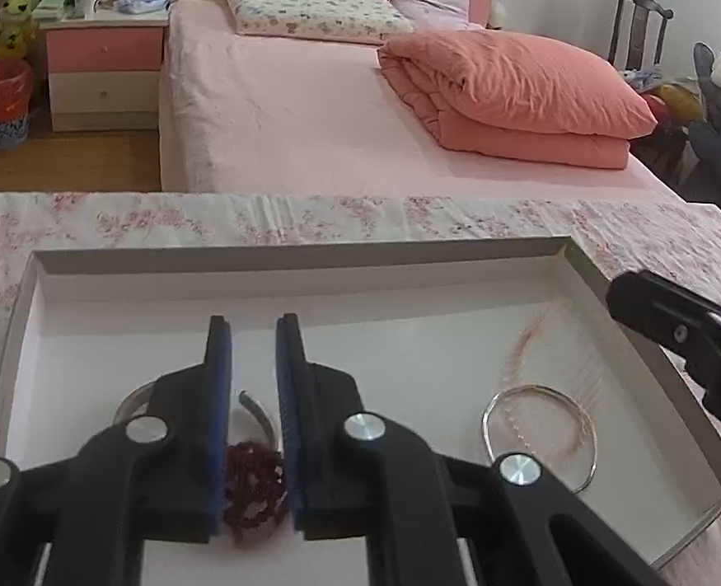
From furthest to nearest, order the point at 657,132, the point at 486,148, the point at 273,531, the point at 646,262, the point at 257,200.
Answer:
the point at 657,132 → the point at 486,148 → the point at 646,262 → the point at 257,200 → the point at 273,531

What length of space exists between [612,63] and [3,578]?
2715 mm

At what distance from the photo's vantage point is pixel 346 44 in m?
1.602

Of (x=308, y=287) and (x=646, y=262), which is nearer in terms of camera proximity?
(x=308, y=287)

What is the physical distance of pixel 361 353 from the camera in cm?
25.3

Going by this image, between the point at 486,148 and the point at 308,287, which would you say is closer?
the point at 308,287

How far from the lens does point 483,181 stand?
1.108m

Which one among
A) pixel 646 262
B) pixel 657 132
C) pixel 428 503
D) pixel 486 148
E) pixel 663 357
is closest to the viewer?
pixel 428 503

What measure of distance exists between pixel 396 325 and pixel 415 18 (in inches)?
74.74

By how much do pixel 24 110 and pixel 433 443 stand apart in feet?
6.034

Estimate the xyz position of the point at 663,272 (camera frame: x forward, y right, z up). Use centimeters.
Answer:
(39.6, 27.4, 0.6)

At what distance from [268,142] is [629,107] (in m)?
0.989

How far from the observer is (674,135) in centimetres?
192.6

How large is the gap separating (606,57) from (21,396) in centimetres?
341.1

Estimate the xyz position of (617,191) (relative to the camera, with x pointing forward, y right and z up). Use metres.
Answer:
(1.234, 0.711, 0.238)

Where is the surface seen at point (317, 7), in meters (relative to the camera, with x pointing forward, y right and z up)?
(1.571, -0.118, 0.993)

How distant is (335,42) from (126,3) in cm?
78.1

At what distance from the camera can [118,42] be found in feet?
4.745

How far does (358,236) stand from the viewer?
1.080 feet

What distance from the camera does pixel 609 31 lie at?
102.57 inches

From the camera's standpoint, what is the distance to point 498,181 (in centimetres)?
112.5

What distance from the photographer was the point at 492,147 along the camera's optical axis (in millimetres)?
1169

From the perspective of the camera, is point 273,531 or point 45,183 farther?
point 45,183
